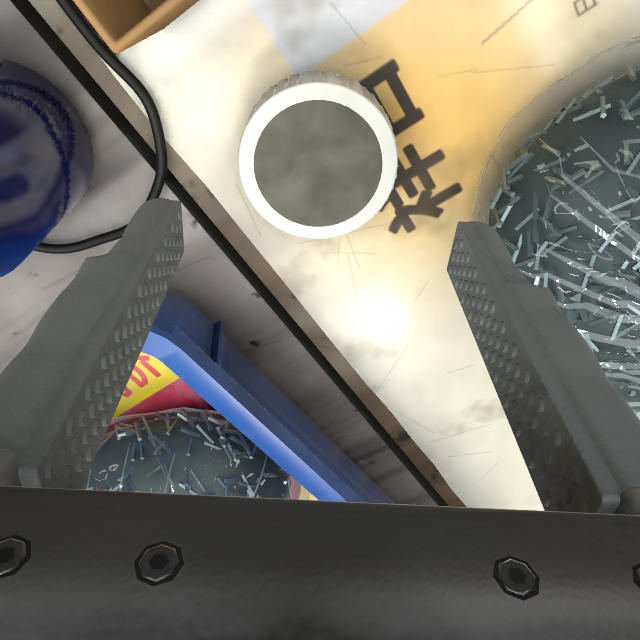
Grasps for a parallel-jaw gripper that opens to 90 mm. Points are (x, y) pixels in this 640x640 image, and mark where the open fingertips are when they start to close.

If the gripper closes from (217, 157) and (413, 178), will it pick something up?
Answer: Yes

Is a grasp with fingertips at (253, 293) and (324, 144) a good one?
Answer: No

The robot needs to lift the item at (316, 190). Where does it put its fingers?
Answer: [[216, 154], [419, 152]]

